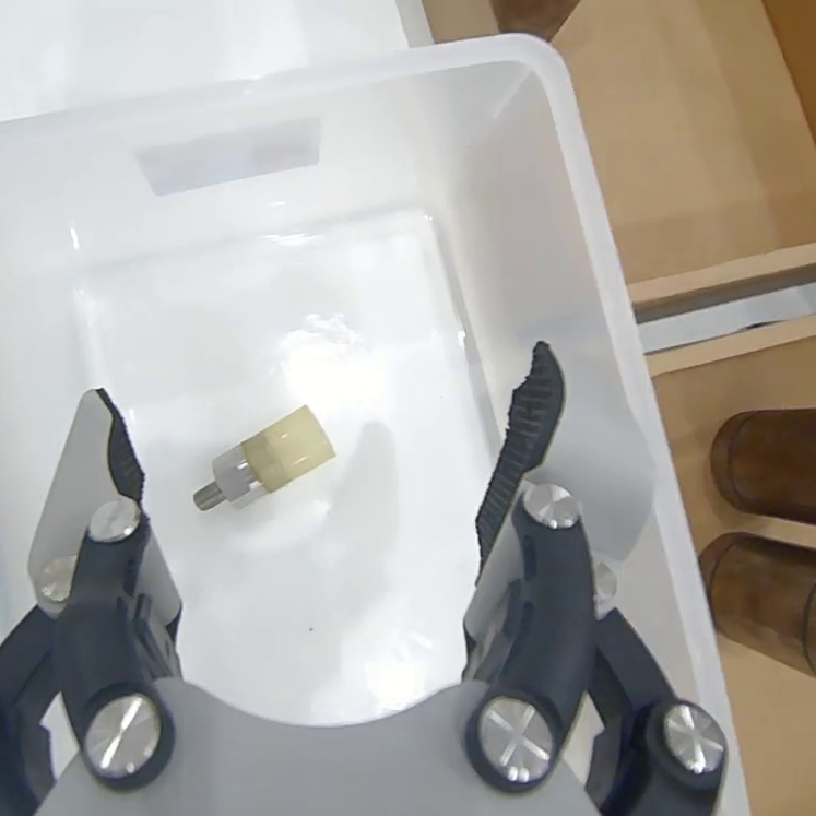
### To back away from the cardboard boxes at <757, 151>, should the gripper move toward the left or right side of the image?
Left

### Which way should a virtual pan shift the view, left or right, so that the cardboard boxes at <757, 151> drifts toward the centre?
Right

